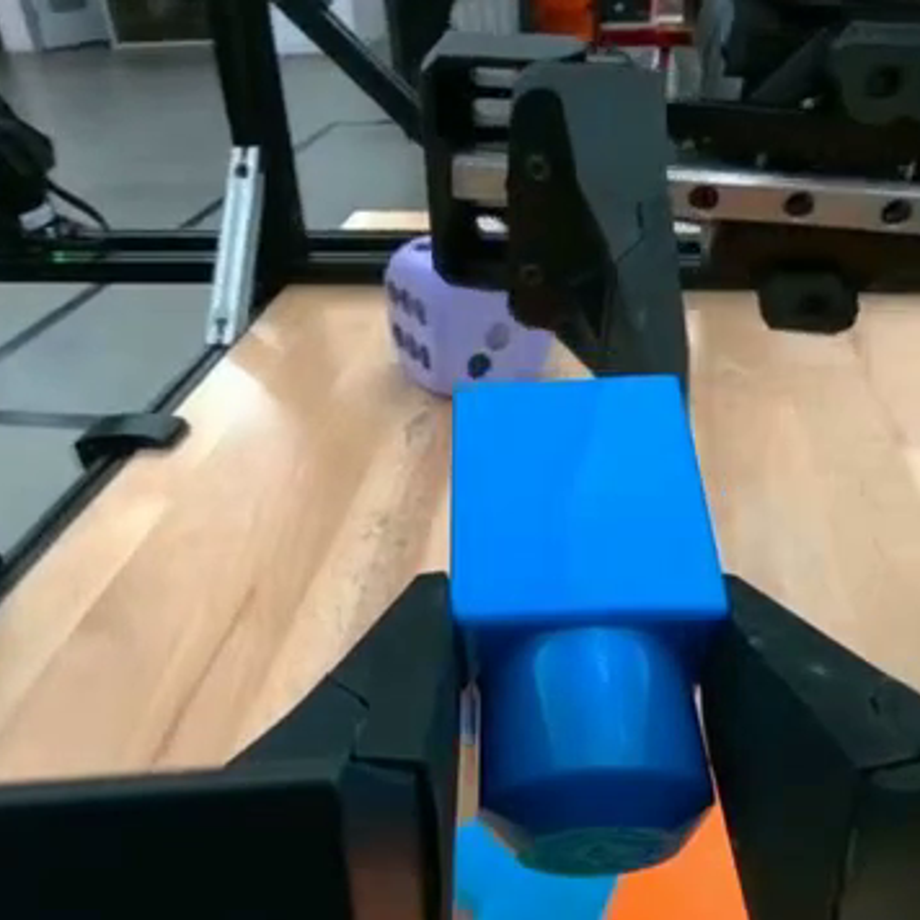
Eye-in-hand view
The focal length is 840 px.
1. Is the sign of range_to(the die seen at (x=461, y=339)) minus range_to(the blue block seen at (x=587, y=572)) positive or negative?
Positive
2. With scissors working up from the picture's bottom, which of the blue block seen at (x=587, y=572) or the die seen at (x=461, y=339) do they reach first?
The blue block
